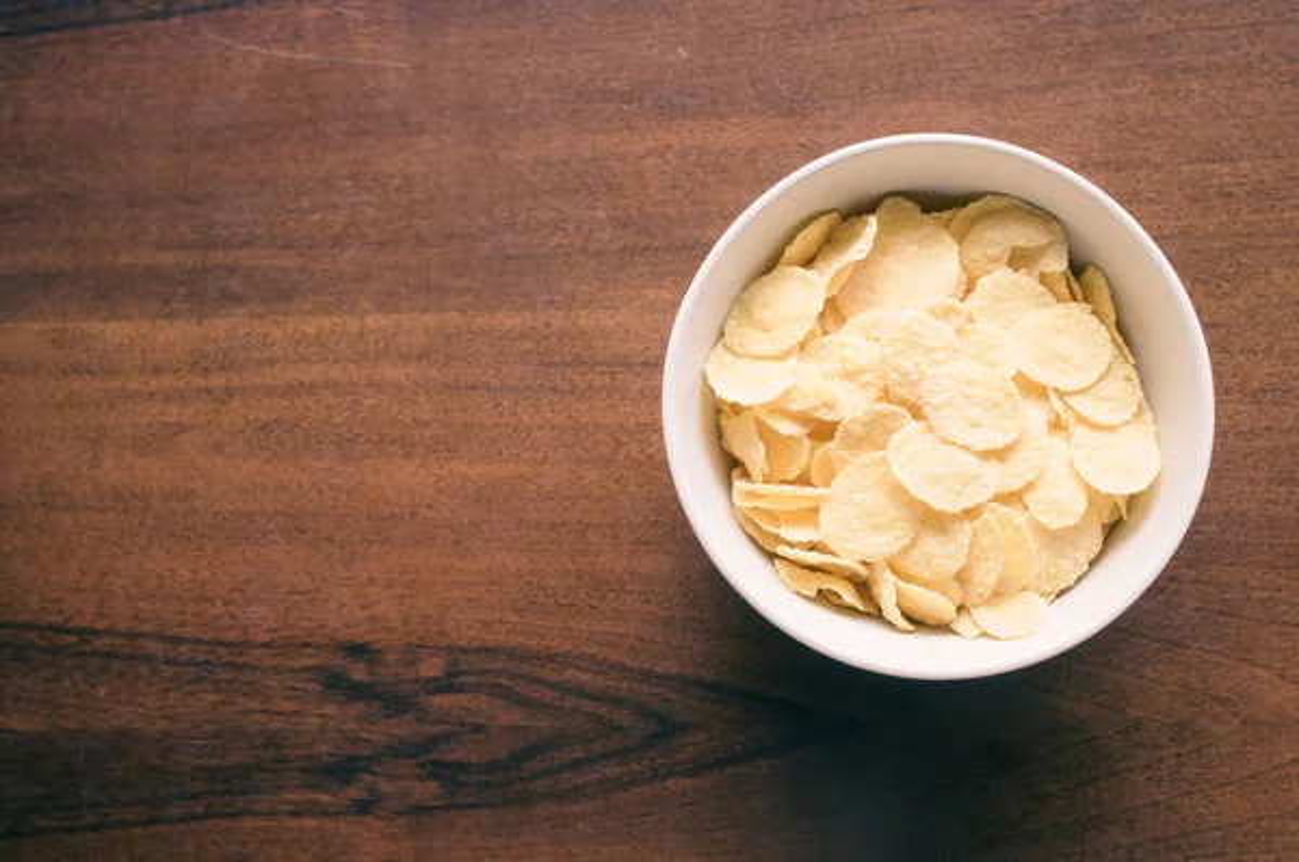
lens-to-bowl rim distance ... 532 mm
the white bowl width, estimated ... 139 mm
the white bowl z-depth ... 547 mm
